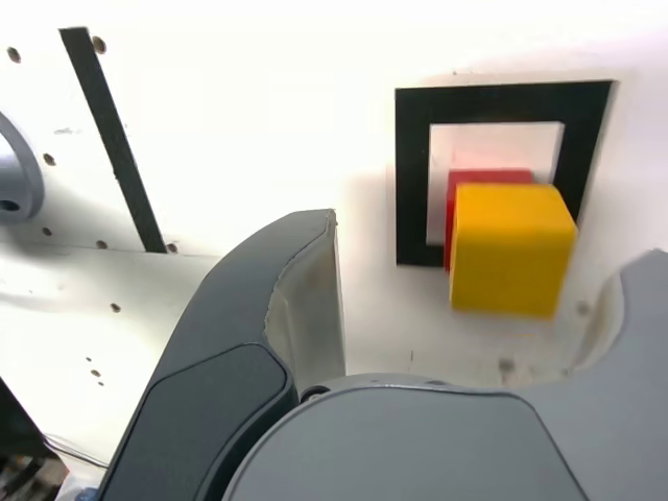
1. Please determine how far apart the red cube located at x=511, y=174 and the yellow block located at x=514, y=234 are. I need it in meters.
About 0.071m
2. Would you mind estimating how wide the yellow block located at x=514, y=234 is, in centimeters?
About 4.0cm
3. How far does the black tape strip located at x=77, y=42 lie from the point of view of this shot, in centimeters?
About 23.2cm
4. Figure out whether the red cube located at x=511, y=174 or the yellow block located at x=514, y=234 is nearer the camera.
The yellow block
